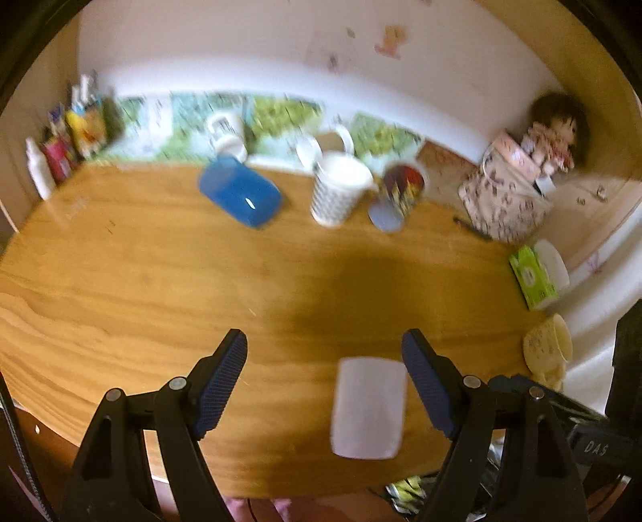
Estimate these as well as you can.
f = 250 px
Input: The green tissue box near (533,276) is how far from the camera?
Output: About 36.7 centimeters.
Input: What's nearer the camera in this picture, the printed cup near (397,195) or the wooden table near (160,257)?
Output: The wooden table.
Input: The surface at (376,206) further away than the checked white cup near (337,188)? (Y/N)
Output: Y.
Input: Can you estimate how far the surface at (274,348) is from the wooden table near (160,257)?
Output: About 17.2 centimeters.
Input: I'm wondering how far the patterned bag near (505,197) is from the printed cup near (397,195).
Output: About 27.2 centimeters.
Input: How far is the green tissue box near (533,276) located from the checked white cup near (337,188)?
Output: About 44.2 centimeters.
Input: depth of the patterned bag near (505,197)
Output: About 38.2 centimeters.
